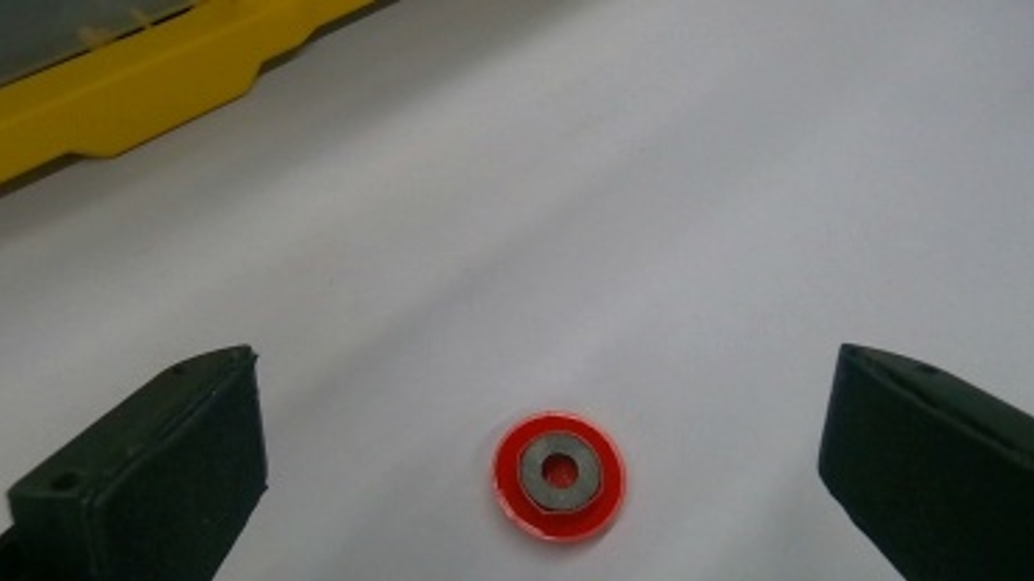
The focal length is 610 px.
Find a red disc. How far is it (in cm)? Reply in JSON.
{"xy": [554, 523], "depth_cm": 13.0}
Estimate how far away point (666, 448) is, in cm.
14.4
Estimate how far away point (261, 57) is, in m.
0.199
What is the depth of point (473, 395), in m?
0.150
